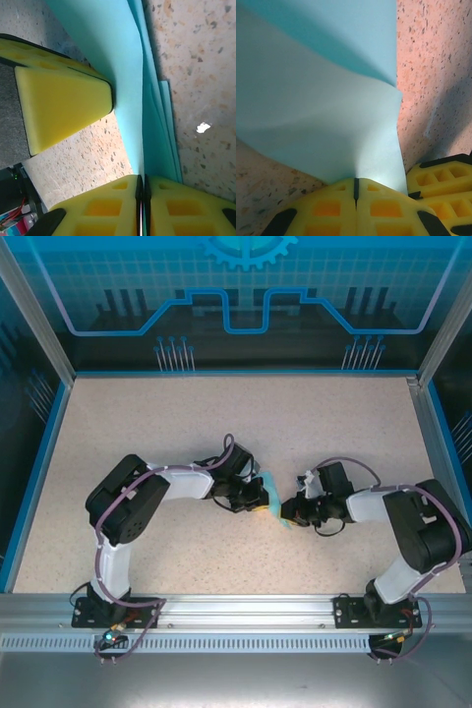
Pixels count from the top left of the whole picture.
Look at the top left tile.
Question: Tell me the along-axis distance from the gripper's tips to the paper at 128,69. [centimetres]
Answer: 1.8cm

